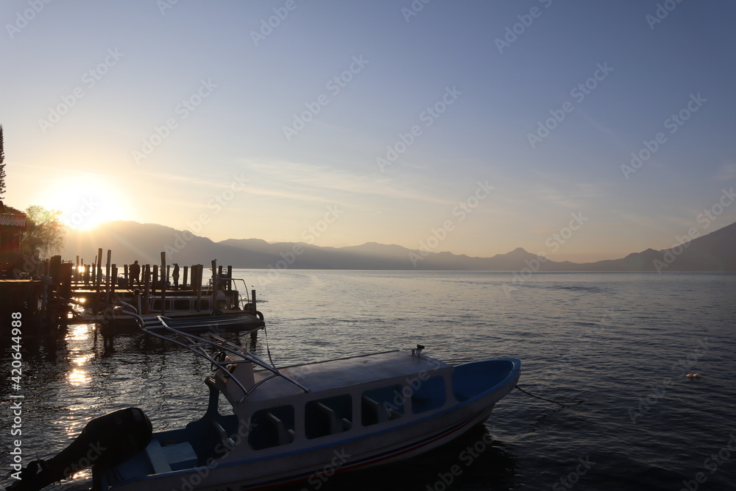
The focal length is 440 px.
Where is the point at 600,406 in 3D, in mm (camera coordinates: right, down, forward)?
(10070, 6990, 19078)

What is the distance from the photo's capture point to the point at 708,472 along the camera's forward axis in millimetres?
13227

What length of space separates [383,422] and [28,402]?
15.9m

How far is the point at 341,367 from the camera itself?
40.5 feet

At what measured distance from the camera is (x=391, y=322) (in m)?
50.1

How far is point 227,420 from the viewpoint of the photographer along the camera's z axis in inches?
463

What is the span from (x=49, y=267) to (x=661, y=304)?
82426mm

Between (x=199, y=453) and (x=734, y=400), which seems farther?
(x=734, y=400)

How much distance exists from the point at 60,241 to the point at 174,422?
7723cm

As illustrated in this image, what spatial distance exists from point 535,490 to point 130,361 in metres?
23.6

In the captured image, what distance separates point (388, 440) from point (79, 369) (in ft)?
67.2

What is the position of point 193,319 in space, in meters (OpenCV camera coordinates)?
(-13.60, 5.72, 34.22)

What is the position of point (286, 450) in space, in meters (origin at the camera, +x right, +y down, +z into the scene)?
(-1.85, 4.66, 9.99)

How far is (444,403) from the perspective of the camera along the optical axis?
41.4 ft

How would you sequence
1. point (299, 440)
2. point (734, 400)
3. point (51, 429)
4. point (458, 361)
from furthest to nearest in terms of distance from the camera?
point (458, 361) > point (734, 400) > point (51, 429) > point (299, 440)

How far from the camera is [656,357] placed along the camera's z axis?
97.2 ft

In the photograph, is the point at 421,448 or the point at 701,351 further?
the point at 701,351

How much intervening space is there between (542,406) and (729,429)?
6535 millimetres

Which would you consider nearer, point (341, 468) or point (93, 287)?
point (341, 468)

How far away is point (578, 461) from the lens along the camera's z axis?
13.9m

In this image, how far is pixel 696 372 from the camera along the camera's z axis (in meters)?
25.0

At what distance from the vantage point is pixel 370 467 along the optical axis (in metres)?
11.7

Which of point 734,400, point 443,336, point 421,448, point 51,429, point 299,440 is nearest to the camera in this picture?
point 299,440
